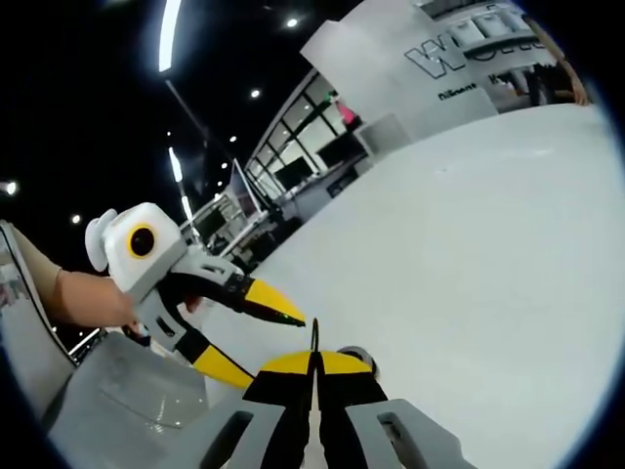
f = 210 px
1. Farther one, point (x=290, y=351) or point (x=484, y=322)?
point (x=290, y=351)
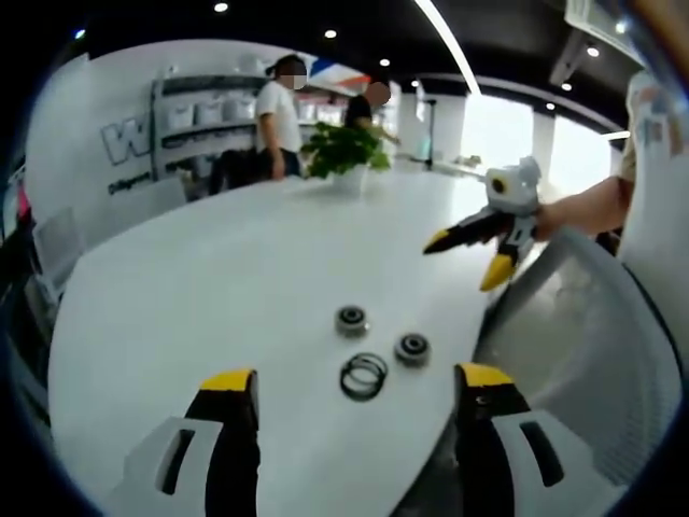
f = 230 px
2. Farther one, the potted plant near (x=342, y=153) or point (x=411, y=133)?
point (x=411, y=133)
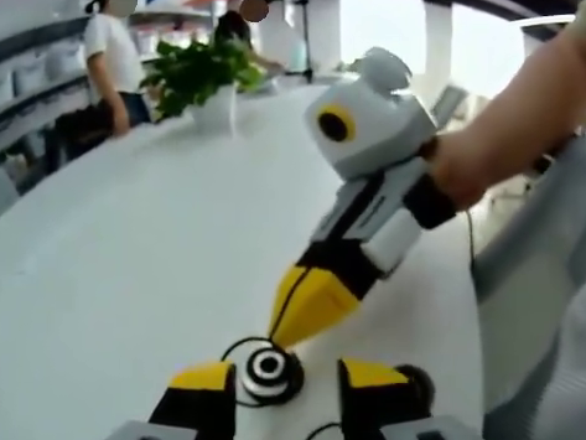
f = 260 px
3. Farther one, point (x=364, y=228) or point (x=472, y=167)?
point (x=472, y=167)
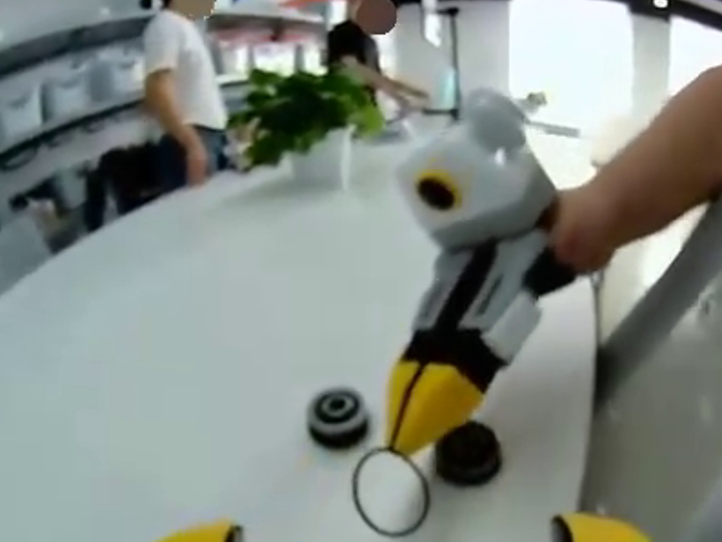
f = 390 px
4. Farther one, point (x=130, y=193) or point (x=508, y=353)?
point (x=130, y=193)
